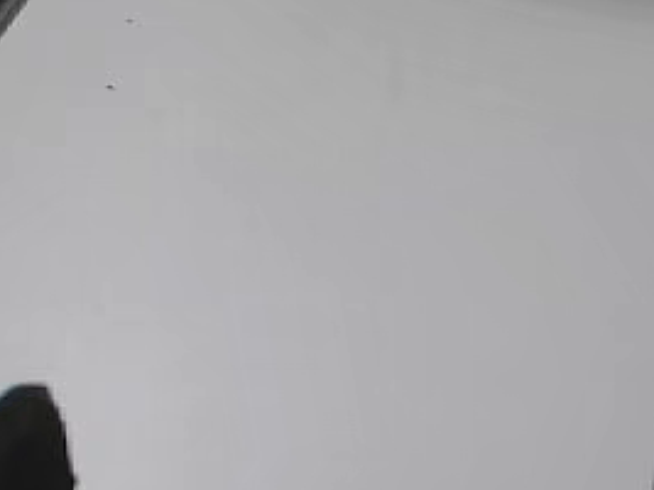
### Measured from the camera, is the surface at 278,420 farther than the surface at 253,35?
A) No
B) Yes
A

### Is the surface at 94,437 more remote from the camera than the surface at 368,20?
A) No
B) Yes
A

### Estimate, in the real 3D scene, the distance from the surface at 278,420 to the surface at 253,35.
A) 3.8 inches
B) 2.4 inches
C) 6.2 inches
D) 1.5 inches
C

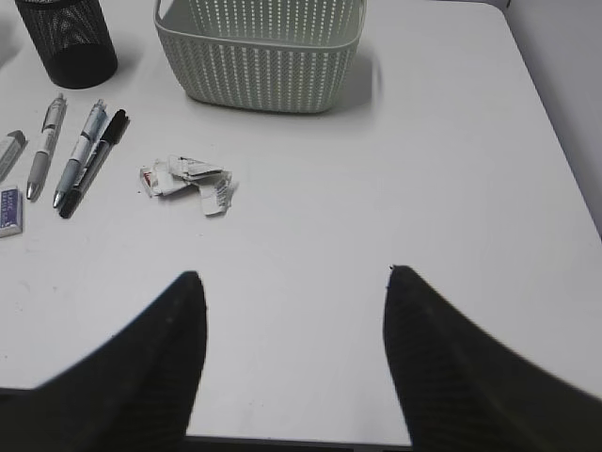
### Measured from the camera, is the surface at 361,286 farther than the surface at 546,416?
A) No
B) Yes
B

### Is the surface at 574,299 more remote from the camera than the surface at 359,17?
A) Yes
B) No
B

### Estimate, in the real 3D scene, the distance from the surface at 574,299 to the surface at 361,286.
A) 6.8 inches
B) 1.5 inches
C) 4.1 inches
D) 2.5 inches
A

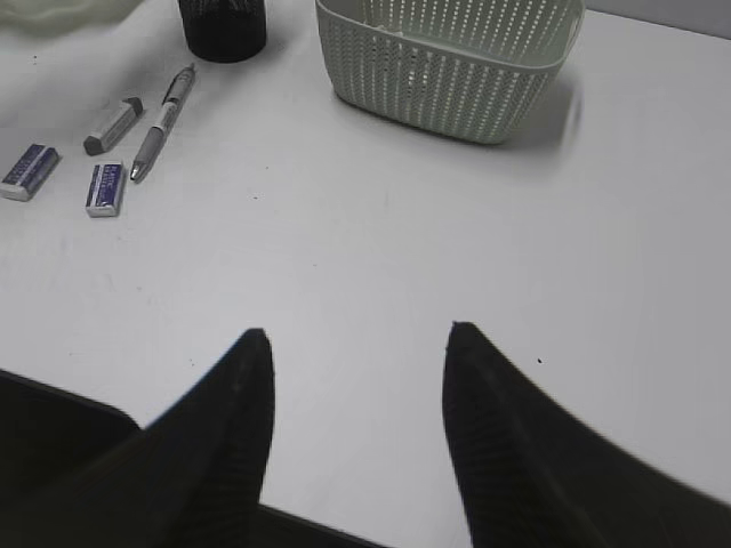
### Measured from the camera, is the surface at 490,177 farther than the surface at 279,414?
A) No
B) Yes
B

### Is the surface at 554,202 more remote from the camera than the surface at 1,329?
A) Yes
B) No
A

### Estimate, in the real 3D scene, the distance from the surface at 169,90 to the surface at 554,202.
A) 4.3 inches
B) 13.5 inches
C) 23.9 inches
D) 7.6 inches
B

